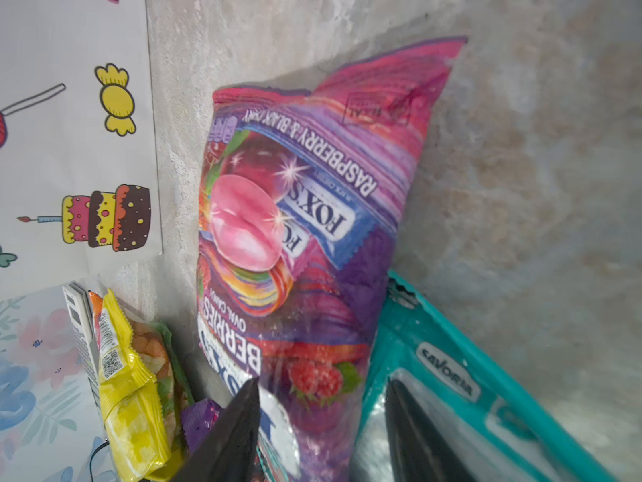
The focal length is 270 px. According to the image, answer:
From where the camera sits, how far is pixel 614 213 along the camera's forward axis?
2.88 inches

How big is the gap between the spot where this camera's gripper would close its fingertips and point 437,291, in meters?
0.06

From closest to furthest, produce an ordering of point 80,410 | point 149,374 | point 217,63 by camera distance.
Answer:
point 217,63, point 149,374, point 80,410

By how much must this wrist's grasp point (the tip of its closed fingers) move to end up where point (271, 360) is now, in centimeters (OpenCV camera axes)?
(-2.1, -1.1, 0.1)

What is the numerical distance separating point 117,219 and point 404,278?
210mm

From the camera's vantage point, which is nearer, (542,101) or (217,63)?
(542,101)

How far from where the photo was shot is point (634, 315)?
0.07 m

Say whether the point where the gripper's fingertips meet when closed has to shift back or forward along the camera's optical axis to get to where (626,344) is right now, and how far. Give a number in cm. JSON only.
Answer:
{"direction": "back", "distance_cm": 1.8}

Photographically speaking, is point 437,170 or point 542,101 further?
point 437,170

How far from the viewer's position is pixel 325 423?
0.289 feet

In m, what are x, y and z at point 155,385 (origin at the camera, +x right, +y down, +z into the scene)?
(-0.120, 0.098, 0.198)

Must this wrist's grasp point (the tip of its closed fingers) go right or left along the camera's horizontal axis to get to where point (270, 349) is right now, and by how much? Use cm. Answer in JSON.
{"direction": "left", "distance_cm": 2.1}

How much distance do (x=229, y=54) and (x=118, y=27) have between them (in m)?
0.09

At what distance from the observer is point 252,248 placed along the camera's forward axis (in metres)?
0.10

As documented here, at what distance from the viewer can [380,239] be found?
0.259ft

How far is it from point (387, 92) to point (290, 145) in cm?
3.5

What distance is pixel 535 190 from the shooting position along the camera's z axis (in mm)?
82

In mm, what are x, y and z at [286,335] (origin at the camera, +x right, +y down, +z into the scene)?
(-12, 30, 92)

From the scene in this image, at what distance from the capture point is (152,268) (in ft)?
0.86

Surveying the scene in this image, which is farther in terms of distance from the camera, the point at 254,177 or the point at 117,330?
the point at 117,330

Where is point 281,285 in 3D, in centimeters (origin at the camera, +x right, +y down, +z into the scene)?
(-1.4, 1.4, 9.4)

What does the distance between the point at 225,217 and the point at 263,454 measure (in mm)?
77

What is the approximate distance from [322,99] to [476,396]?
9.9 centimetres

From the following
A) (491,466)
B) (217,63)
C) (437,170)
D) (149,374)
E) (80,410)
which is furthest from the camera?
(80,410)

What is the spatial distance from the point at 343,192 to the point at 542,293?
2.86 inches

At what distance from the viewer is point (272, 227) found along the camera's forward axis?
3.76 inches

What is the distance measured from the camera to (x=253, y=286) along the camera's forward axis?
0.10 metres
